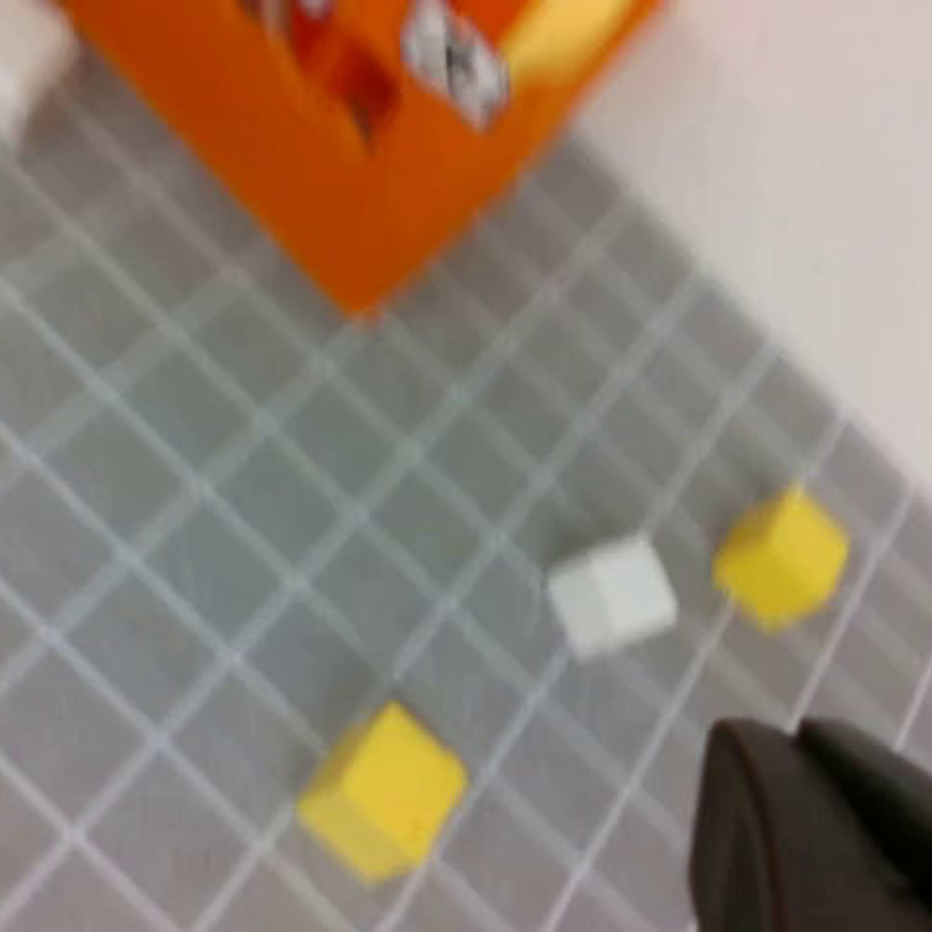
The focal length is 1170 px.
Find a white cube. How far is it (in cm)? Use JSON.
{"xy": [610, 593], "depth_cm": 44.8}
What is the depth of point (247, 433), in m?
0.439
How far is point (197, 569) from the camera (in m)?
0.410
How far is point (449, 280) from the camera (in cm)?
51.1
